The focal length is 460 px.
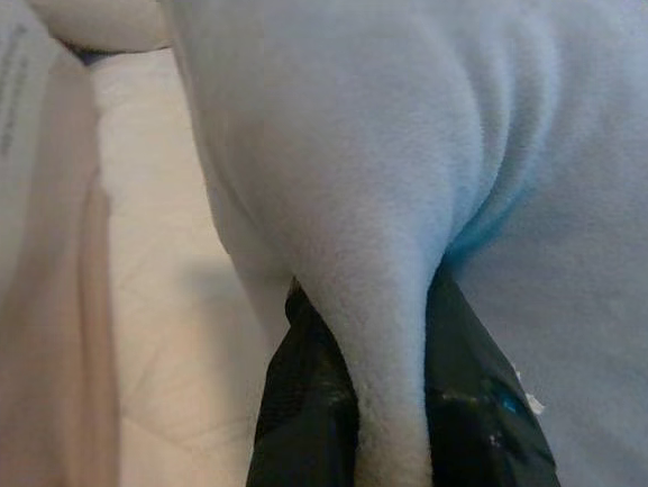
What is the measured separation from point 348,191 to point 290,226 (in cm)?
1.1

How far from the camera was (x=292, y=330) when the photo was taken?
6.7cm

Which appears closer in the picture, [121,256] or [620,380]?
[620,380]

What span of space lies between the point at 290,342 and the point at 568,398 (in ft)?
0.18

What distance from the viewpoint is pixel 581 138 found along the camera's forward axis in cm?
8.9

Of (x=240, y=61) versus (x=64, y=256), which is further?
(x=64, y=256)

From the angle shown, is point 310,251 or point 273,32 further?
point 273,32

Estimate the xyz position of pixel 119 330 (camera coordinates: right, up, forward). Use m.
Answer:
(-0.173, -0.074, 0.399)

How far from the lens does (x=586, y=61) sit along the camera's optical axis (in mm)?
91

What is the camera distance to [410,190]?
66 mm

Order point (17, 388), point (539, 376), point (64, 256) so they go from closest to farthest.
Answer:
point (539, 376)
point (17, 388)
point (64, 256)

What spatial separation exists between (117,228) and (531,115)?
0.49 meters

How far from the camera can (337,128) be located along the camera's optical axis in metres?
0.07

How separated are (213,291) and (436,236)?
37.5cm

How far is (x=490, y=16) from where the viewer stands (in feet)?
0.29

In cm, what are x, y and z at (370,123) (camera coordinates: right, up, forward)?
(0.7, 1.8, 6.9)

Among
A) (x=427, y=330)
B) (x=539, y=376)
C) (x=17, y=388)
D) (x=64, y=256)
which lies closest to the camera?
(x=427, y=330)

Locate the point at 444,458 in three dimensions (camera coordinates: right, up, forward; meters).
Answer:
(0.015, -0.027, 0.057)

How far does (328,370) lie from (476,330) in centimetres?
2.1

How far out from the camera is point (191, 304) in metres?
0.41

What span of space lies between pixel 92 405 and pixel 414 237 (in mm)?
357

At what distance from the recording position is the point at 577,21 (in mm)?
93

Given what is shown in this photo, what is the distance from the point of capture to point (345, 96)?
7.2cm
